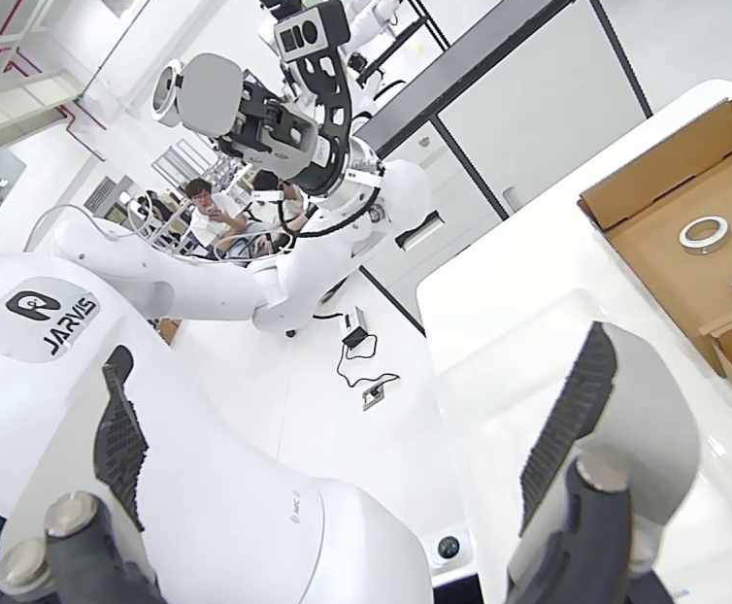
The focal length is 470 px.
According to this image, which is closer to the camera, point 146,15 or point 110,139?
point 146,15

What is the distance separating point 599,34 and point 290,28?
803 mm

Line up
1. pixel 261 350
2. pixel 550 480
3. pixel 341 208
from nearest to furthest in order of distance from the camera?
pixel 550 480, pixel 341 208, pixel 261 350

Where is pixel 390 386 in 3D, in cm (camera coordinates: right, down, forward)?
(8.9, 39.9, 213.3)

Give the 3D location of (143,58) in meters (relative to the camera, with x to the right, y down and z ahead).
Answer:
(-2.536, -2.721, 5.355)

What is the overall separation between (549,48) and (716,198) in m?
0.54

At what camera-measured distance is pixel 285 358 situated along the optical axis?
3077 millimetres

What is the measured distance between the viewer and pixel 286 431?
8.381 feet

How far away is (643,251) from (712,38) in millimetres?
2344

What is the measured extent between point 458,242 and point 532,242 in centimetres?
39.7

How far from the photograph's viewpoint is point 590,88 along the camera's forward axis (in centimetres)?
100.3

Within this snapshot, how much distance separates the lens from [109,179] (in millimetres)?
5873

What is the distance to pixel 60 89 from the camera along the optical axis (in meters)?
5.49

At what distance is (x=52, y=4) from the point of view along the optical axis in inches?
201.46

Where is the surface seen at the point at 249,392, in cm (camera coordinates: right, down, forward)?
(-82.6, 62.3, 310.9)

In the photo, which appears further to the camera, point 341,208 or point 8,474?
point 341,208

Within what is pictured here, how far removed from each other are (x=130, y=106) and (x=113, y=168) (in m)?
0.79

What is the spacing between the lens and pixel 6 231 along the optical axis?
5.41m

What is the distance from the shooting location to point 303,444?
237.5 cm

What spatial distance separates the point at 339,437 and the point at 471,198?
4.729 feet

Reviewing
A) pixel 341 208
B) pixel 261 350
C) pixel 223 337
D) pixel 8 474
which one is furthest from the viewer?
pixel 223 337

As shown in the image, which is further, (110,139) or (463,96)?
(110,139)

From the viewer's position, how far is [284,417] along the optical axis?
8.722 ft
